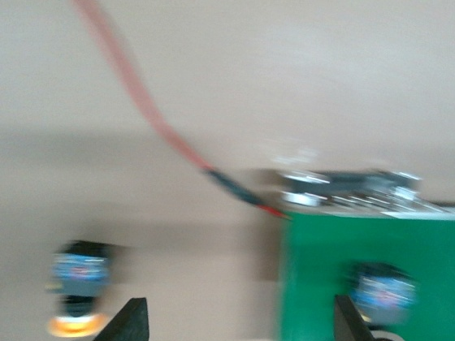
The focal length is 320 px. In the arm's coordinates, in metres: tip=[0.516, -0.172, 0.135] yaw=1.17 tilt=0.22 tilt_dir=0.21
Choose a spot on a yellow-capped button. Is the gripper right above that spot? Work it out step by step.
Yellow-capped button: at (78, 282)
Where the gripper would land: (232, 210)
Gap right in the image ~ -0.137 m
Gap up in the image ~ -0.046 m
Image right, in the arm's axes = (cos(yaw), sin(yaw)) = (cos(1.17), sin(1.17)) = (0.390, 0.921)
Image up, in the arm's axes = (-sin(yaw), cos(yaw)) = (-0.921, 0.390)
Move = gap right * image right + gap up * image up = -0.137 * (0.390, 0.921) + (-0.046) * (-0.921, 0.390) = (-0.011, -0.144) m
New position = tip + move = (0.516, -0.172) + (-0.011, -0.144) = (0.505, -0.316) m
Length of the move = sqrt((-0.011)**2 + (-0.144)**2) = 0.144 m
Lined up (within 0.02 m)? 0.144 >= 0.02, so no
